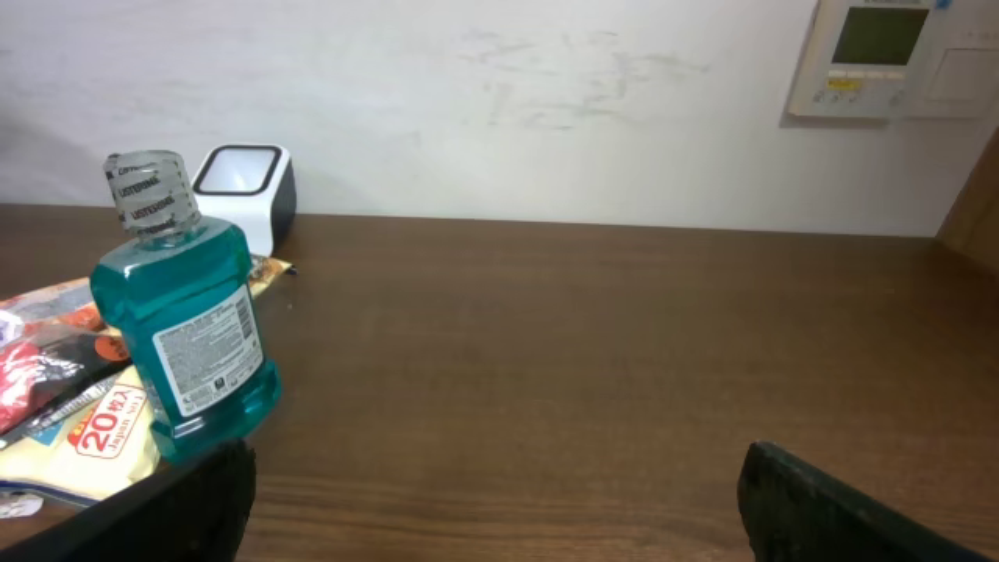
### Is the blue mouthwash bottle less than 0.1 m from where the fingers end? Answer yes or no.
no

